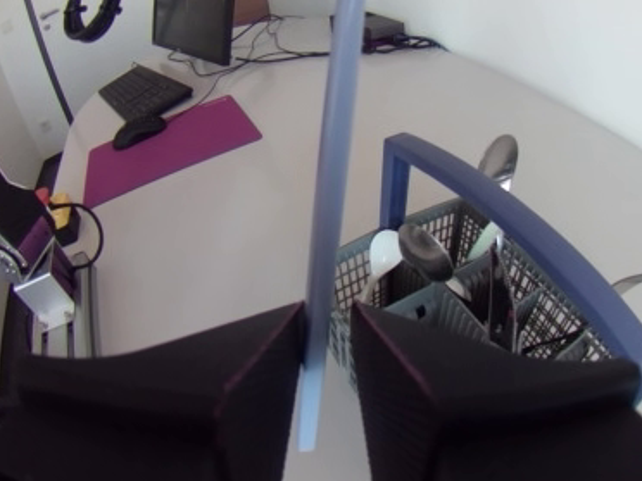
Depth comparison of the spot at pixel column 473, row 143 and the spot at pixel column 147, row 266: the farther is the spot at pixel column 473, row 143.
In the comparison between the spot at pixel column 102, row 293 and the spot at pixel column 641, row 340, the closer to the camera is the spot at pixel column 641, row 340.
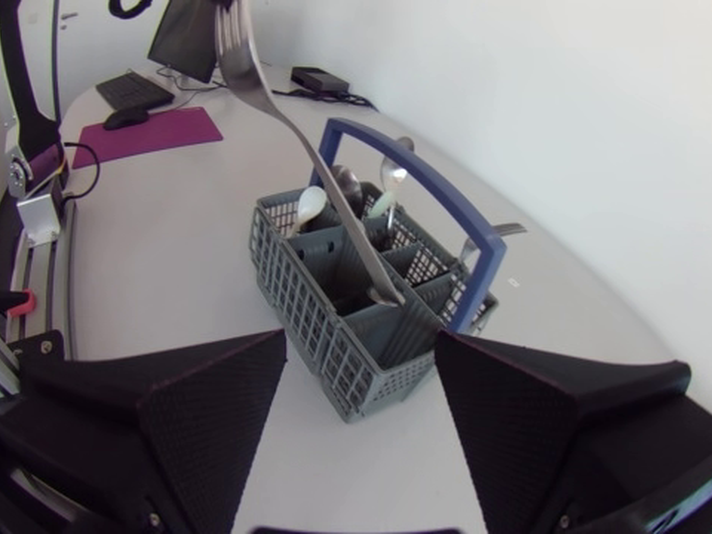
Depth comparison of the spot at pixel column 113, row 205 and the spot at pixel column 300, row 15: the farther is the spot at pixel column 300, row 15.
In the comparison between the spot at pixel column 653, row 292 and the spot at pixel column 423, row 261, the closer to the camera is the spot at pixel column 423, row 261.
